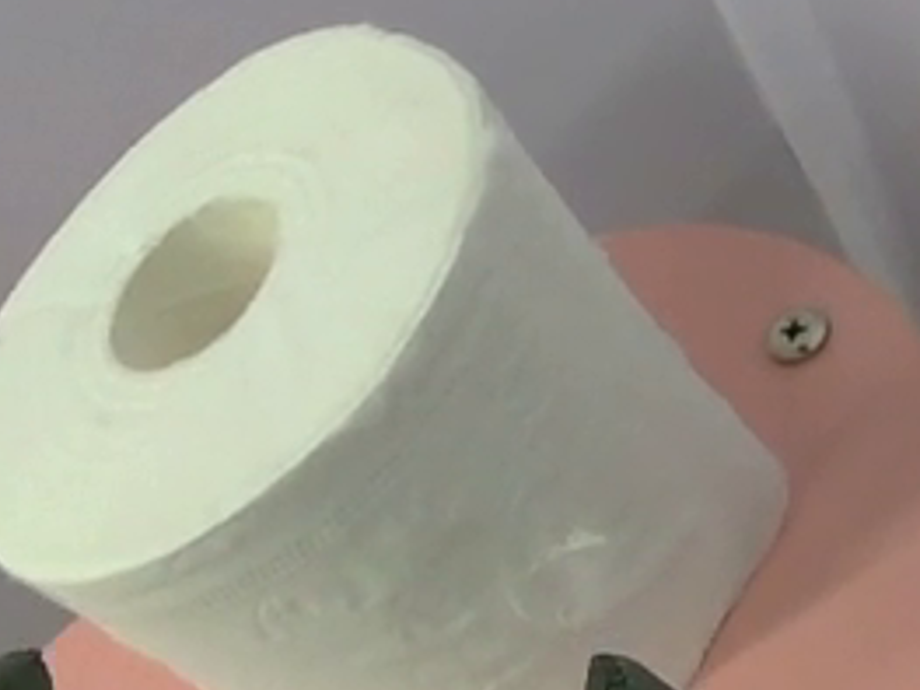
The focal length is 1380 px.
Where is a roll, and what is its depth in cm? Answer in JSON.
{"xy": [330, 422], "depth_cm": 18.9}
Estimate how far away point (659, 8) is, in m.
0.391
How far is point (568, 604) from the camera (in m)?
0.226
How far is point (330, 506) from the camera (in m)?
0.196
